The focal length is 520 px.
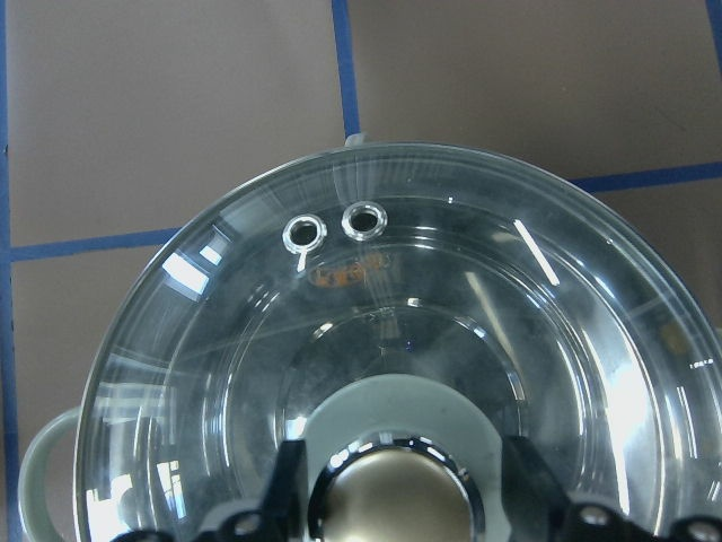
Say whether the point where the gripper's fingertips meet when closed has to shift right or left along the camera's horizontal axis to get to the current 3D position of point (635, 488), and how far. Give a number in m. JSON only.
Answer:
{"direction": "right", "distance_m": 0.089}

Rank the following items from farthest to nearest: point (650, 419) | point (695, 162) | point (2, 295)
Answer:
1. point (2, 295)
2. point (695, 162)
3. point (650, 419)

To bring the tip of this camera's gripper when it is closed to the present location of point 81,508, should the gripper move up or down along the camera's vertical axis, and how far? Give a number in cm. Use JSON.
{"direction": "down", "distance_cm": 2.7}

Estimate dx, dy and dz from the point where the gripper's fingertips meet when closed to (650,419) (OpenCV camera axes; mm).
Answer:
(92, -5, 30)

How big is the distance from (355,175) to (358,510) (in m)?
0.121

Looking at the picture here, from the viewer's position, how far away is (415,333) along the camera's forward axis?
0.248m

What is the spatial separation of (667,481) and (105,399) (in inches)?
8.18

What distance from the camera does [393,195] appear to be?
0.205 meters

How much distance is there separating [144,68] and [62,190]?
0.100m

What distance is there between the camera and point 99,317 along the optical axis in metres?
0.341

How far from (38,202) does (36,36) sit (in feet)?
0.392

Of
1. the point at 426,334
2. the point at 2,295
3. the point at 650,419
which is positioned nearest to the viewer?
the point at 650,419

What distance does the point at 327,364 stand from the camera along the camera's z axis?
26.2 cm

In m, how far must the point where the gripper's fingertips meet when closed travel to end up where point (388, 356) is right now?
0.102

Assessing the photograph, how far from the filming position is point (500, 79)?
336mm

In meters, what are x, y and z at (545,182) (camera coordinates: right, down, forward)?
(0.064, -0.031, 0.189)

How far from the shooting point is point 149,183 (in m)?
0.347

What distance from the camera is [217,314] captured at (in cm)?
21.9

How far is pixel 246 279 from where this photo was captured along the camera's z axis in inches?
8.74

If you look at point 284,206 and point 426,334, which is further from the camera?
point 426,334

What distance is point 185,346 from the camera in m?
0.211

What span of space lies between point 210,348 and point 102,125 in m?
0.217

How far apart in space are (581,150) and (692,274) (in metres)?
0.100

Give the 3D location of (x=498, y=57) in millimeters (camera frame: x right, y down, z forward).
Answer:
(84, -136, 338)

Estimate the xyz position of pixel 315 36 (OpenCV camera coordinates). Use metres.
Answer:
(-0.035, -0.154, 0.348)

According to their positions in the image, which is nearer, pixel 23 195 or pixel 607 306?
pixel 607 306
